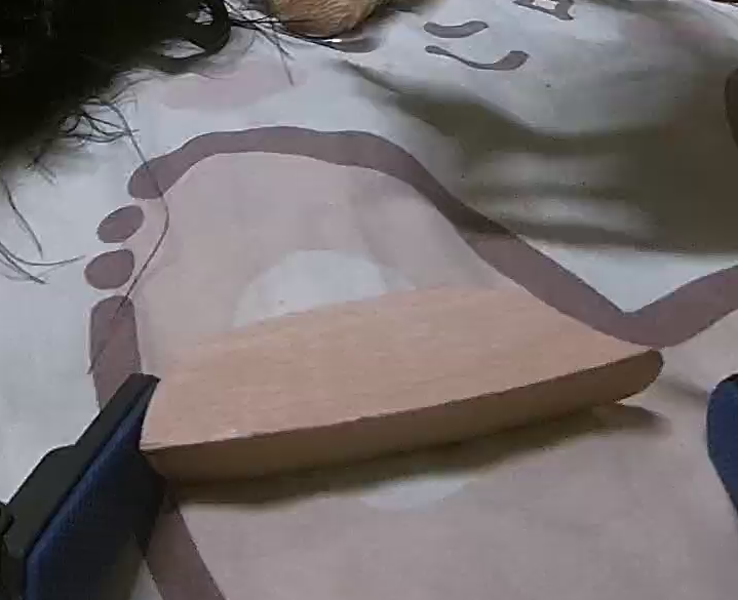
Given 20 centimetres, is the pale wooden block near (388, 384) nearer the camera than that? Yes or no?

yes

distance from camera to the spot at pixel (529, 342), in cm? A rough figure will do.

11 centimetres

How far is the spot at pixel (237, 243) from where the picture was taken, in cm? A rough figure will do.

14 centimetres

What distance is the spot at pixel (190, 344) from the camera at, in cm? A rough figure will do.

13 centimetres

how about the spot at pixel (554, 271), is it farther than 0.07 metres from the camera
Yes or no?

yes

